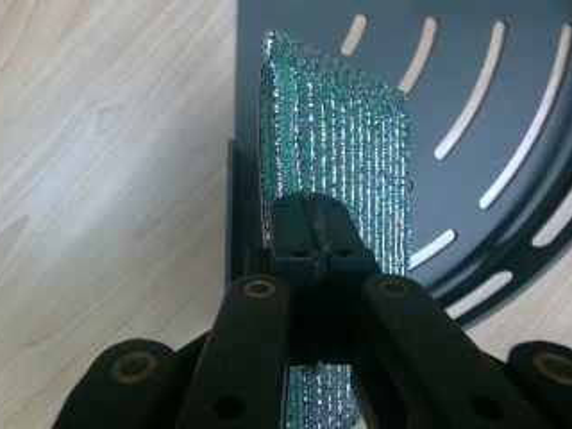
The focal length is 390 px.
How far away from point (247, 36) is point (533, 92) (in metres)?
0.170

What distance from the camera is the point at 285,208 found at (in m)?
0.108

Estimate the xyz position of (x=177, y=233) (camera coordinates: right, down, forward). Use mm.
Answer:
(-63, 11, 224)

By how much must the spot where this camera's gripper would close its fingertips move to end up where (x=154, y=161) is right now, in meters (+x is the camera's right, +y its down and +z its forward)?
(-0.080, -0.038, 0.107)

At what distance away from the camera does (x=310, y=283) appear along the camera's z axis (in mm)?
82

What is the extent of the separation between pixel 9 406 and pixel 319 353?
0.236m

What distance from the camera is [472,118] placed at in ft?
0.759

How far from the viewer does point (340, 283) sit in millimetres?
82

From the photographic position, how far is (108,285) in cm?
22.2

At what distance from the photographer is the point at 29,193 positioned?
21.6 centimetres

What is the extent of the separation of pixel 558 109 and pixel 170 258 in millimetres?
244

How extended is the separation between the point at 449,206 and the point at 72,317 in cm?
23.2

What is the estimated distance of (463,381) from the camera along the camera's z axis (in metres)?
0.053

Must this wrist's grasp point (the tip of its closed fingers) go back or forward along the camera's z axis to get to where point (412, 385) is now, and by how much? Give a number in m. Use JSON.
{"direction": "back", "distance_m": 0.058}

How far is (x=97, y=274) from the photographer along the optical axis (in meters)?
0.222

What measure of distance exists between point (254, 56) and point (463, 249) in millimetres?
166

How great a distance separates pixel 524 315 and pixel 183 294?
20.7 cm

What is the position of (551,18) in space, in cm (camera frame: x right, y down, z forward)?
(15.4, -11.4, 23.1)

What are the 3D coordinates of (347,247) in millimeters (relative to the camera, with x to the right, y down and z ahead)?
(13, 7, 86)

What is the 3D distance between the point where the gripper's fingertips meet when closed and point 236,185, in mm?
115

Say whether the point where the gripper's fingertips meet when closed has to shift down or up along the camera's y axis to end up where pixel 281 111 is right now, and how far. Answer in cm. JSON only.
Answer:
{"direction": "up", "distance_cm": 4.0}

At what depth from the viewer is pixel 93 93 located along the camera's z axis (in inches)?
8.49
